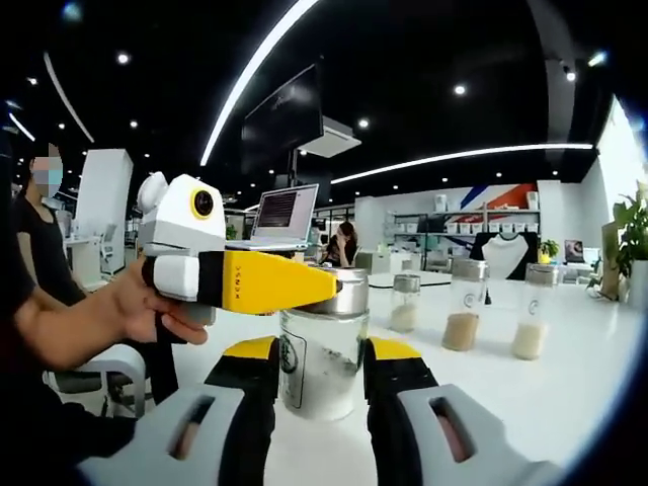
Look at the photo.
**Where along the depth axis is the bottle at column 323, row 357, counting from the camera in cm? No need to be exact.**
9

**Could you work out the distance between pixel column 305, row 236 and the bottle at column 323, row 357 in cm? No need to be exact.**
68

**Camera distance of pixel column 430, row 166 in cm? No need to be exact.**
441

**the depth at pixel column 502, row 220 in cm? No need to be exact.**
342

**Tell me the distance from the viewpoint to pixel column 294, row 96. (Unit: cm) No need to be exact.**
70

**Can you tell how far pixel column 216, row 345 is from the camera in cm? No need to be exact.**
22

**Could you estimate how far pixel column 344, row 370 is from the camera in cm? No need to be exact.**
9

**Looking at this photo, what's the depth of pixel column 305, row 236 in cm? No need to be exact.**
76

